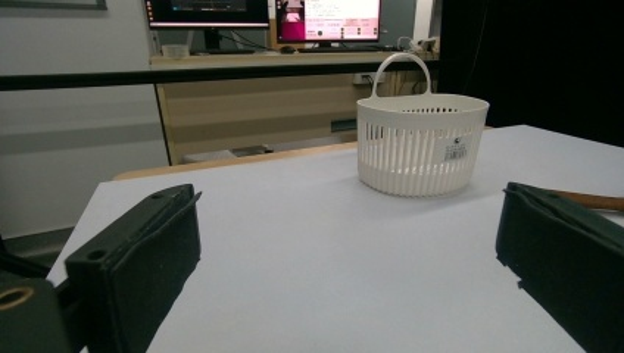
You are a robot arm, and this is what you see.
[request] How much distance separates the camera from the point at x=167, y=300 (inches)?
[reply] 3.0
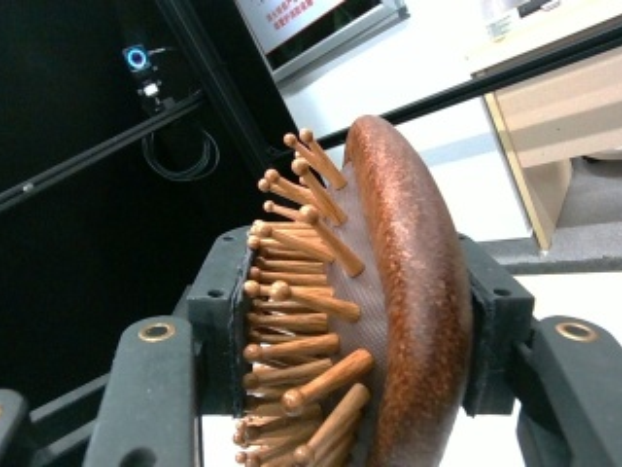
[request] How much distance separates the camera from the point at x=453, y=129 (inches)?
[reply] 55.9
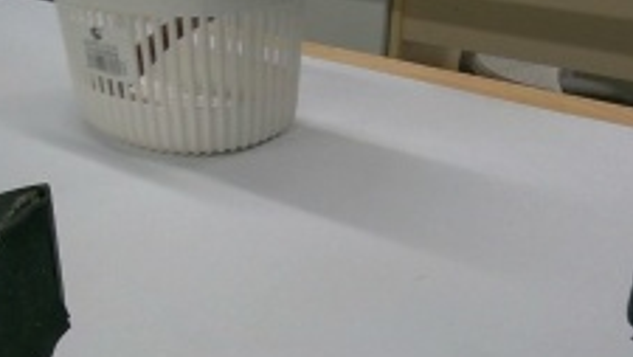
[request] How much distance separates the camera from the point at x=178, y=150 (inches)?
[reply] 13.6
